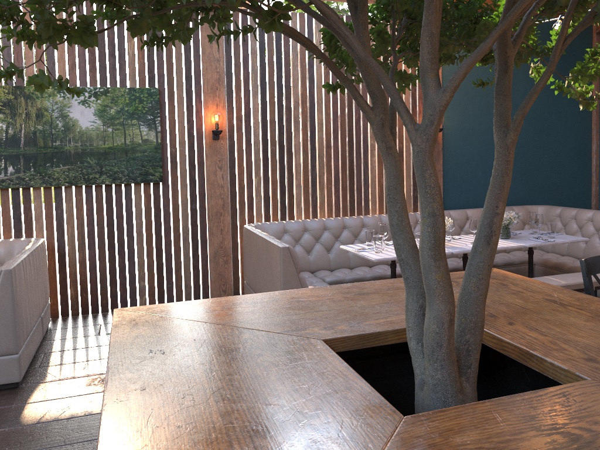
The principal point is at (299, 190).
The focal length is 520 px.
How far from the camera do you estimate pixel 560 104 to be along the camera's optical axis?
7.20 metres

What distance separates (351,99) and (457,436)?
539cm

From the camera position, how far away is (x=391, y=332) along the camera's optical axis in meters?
1.69

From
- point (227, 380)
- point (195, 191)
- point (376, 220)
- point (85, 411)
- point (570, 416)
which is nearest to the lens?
point (570, 416)

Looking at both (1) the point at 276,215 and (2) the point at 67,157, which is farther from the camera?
(1) the point at 276,215

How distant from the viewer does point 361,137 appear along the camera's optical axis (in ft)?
20.7

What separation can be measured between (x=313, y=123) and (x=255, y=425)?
202 inches

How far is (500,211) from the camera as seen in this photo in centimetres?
144

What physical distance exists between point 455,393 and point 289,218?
4693mm

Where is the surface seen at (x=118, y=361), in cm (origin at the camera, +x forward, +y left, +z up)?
(148, 52, -49)

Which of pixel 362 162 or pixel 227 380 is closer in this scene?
pixel 227 380

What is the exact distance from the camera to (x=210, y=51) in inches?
222

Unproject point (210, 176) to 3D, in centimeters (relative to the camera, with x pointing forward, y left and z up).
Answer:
(571, 99, 15)

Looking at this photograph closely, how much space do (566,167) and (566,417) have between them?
701 centimetres

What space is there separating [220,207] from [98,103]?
1.66 metres

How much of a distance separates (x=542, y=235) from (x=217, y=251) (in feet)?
11.6

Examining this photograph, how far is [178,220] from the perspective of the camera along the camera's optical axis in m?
5.63

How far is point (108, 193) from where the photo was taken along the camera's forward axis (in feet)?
17.7

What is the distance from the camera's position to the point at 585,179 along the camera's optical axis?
24.3ft

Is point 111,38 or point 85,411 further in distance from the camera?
point 111,38

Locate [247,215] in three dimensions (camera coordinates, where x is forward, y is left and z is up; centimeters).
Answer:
(588, 59, -29)

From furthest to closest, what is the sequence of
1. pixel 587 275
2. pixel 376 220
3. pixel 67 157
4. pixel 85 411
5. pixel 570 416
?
pixel 376 220
pixel 67 157
pixel 85 411
pixel 587 275
pixel 570 416

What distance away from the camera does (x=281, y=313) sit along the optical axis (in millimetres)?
1893
